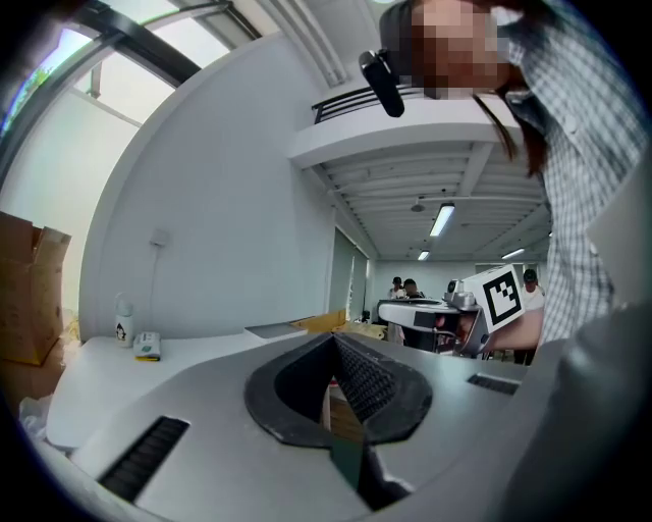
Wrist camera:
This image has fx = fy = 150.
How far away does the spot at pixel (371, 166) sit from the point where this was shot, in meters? It's roughly 1.746 meters from the lens.
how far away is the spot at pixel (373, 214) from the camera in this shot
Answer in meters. 2.924 meters.
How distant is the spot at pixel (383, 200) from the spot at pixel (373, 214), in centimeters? roughly 53.0 centimeters
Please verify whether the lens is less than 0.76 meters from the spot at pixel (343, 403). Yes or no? no
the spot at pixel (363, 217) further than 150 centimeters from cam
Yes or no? yes
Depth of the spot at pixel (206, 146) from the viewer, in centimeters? It's roughly 68.2 centimeters from the lens.
